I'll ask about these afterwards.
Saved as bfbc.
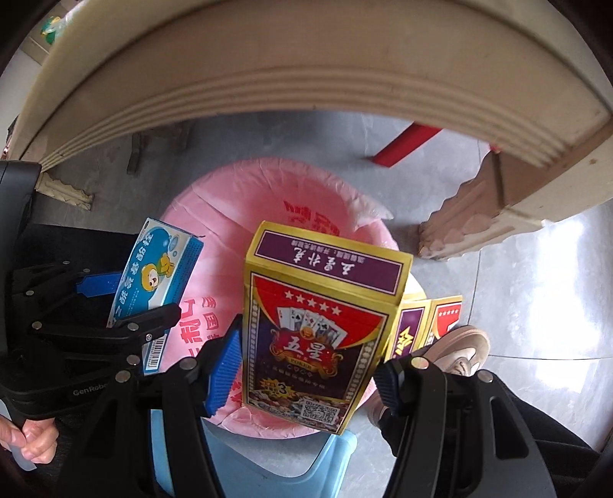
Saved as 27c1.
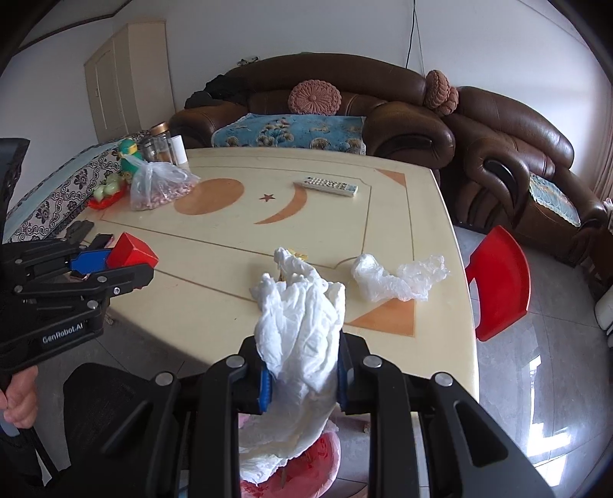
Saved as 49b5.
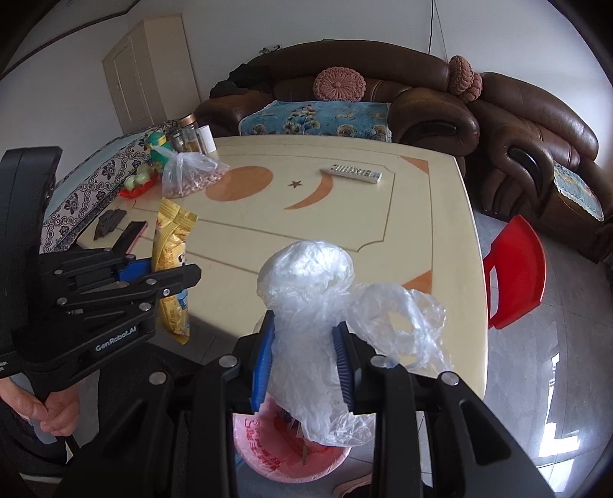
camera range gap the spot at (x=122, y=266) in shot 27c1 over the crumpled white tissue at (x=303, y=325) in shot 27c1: 4.1 centimeters
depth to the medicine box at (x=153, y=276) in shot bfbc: 14.4 centimeters
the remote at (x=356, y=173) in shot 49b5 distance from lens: 58.0 centimeters
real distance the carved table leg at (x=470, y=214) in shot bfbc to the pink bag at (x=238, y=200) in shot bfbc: 26.0 centimeters
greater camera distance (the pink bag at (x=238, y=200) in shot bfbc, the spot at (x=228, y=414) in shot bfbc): The pink bag at (x=238, y=200) in shot bfbc
